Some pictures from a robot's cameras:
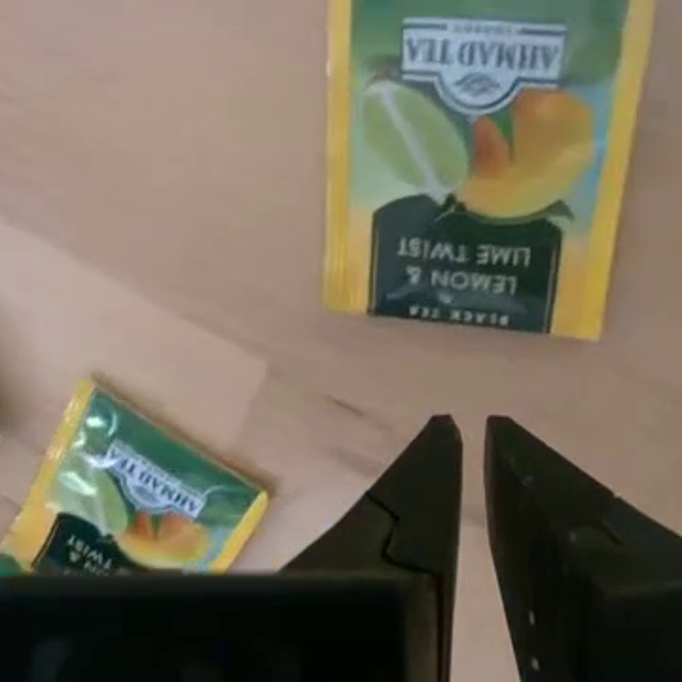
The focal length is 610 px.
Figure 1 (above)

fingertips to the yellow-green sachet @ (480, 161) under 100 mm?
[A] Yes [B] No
A
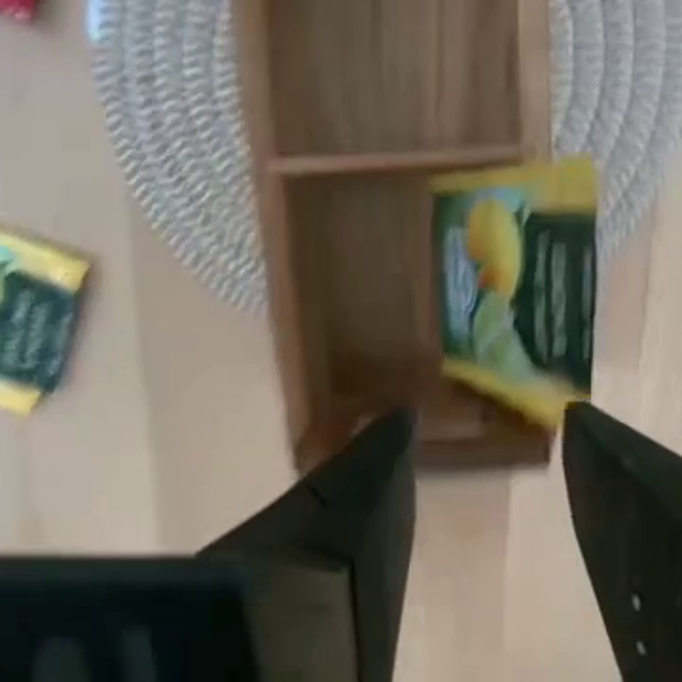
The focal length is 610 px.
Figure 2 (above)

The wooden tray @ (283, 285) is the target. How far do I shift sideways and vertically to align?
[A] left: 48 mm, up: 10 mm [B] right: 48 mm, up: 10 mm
A
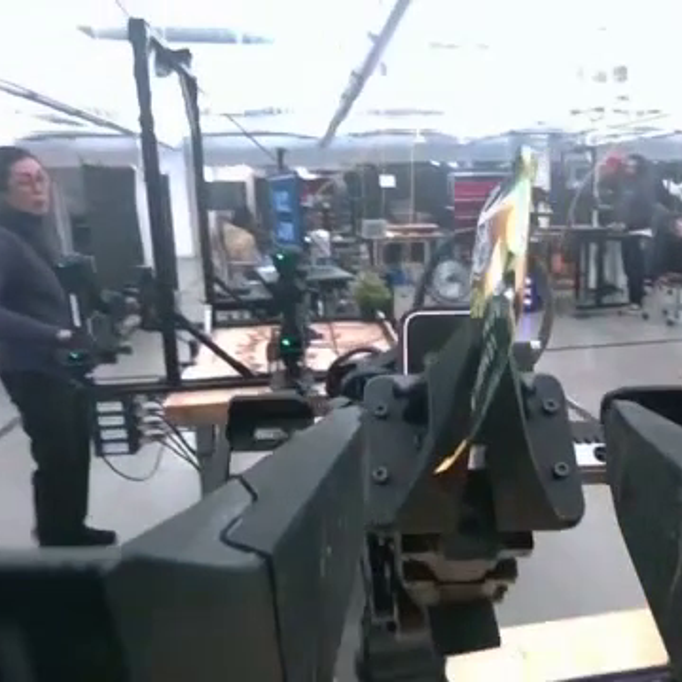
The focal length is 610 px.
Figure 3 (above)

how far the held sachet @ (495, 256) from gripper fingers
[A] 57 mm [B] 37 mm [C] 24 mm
A
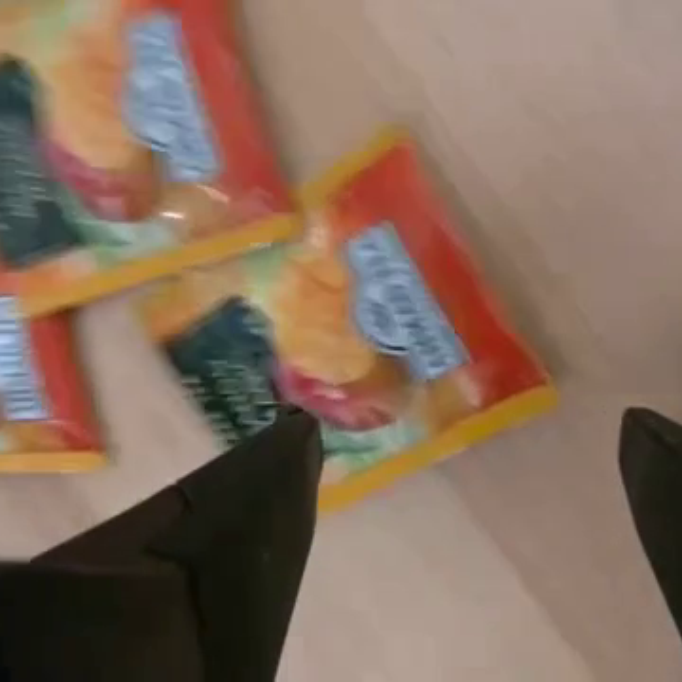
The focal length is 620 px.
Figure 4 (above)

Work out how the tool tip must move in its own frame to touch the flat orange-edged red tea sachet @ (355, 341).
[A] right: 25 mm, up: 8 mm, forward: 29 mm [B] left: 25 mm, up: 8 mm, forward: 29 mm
B
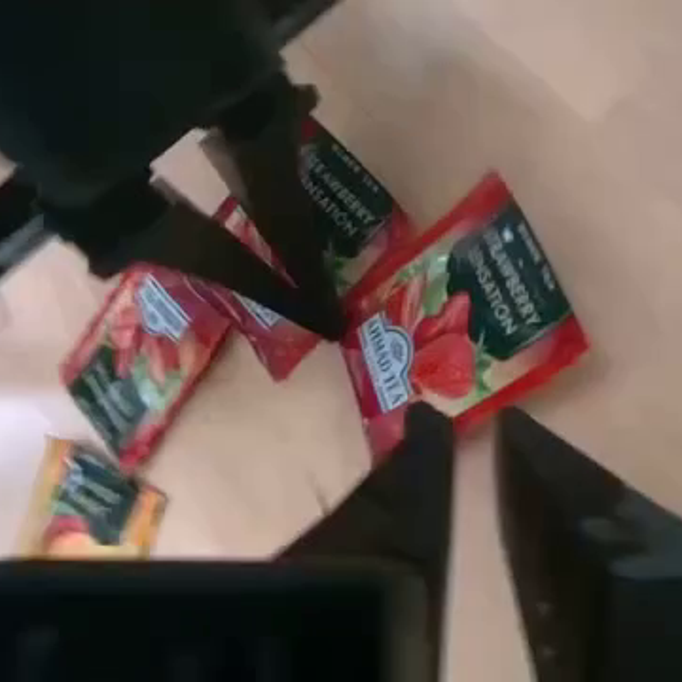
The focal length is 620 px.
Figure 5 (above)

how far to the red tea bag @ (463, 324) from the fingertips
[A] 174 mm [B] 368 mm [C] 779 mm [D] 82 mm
D
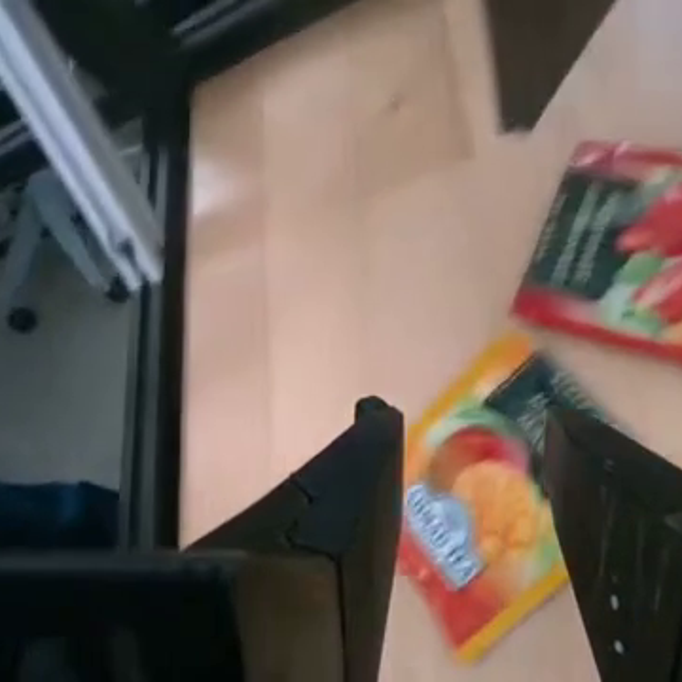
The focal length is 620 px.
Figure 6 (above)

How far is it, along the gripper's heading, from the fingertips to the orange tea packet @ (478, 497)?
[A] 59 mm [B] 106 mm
A
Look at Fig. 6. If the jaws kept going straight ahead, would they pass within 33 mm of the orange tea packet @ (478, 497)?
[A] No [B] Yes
A
